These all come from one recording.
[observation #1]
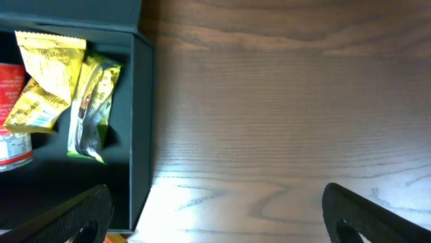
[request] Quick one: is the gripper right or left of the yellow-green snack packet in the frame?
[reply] right
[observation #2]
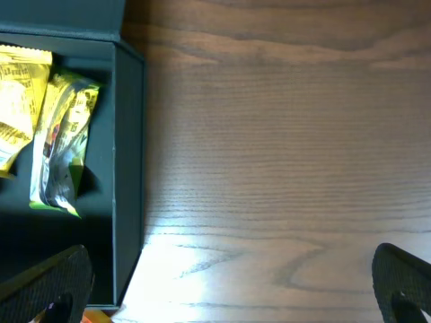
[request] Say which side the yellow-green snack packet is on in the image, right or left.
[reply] left
